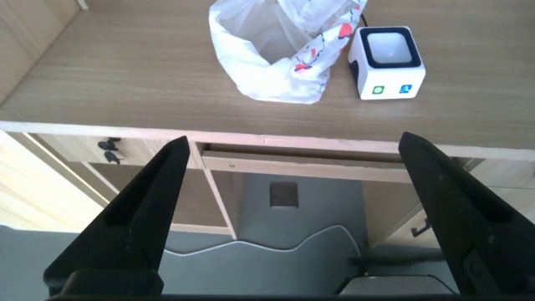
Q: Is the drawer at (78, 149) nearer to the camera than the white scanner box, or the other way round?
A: white scanner box
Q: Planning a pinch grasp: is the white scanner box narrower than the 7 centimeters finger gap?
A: No
